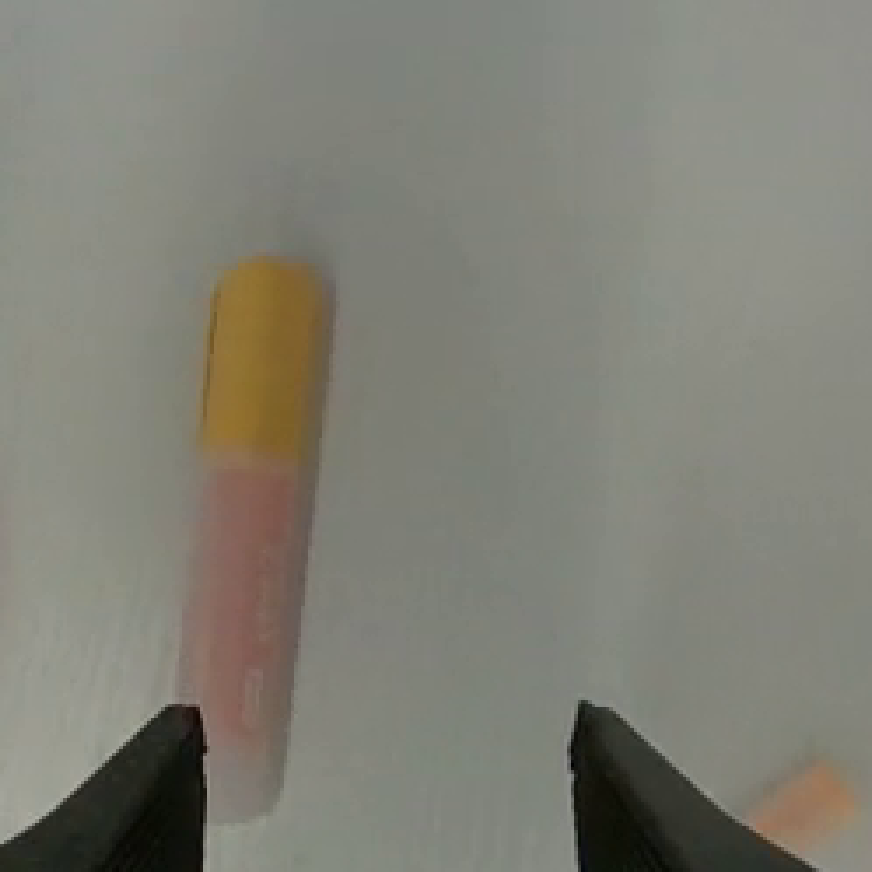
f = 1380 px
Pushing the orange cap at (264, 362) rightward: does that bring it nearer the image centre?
Yes.
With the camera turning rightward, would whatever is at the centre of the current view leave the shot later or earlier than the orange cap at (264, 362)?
Later.
